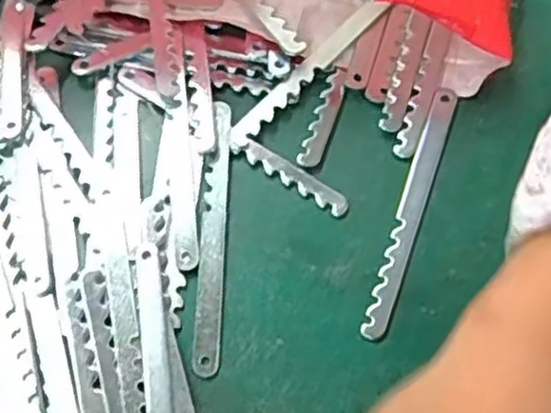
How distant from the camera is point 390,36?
17.02 inches

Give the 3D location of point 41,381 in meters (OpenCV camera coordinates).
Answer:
(-0.113, 0.084, 0.342)

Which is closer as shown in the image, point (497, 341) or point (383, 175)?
point (497, 341)

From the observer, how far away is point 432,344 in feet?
1.190

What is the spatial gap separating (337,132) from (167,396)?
6.69 inches

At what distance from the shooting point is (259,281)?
1.237 feet

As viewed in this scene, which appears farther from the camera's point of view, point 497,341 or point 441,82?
point 441,82

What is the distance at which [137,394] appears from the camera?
1.115 feet

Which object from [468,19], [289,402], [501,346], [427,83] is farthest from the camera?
[427,83]

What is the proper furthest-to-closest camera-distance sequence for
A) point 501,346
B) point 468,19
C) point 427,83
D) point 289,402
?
1. point 427,83
2. point 468,19
3. point 289,402
4. point 501,346

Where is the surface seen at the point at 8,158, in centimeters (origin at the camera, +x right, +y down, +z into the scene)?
(-14.6, -2.6, 38.9)

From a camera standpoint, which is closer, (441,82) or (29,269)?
(29,269)

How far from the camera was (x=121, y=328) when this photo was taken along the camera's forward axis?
35.2 cm

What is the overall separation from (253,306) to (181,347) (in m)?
0.043

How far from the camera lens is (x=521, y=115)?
42.0 centimetres

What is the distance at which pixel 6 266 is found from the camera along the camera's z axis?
36.4 centimetres

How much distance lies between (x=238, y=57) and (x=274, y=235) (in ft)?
0.361

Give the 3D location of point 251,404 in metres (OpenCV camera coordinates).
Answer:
(-0.012, 0.095, 0.348)

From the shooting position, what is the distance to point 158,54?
1.348ft

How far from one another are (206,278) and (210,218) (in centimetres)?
3.3

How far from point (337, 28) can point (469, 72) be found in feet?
0.258

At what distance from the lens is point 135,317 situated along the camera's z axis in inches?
13.93
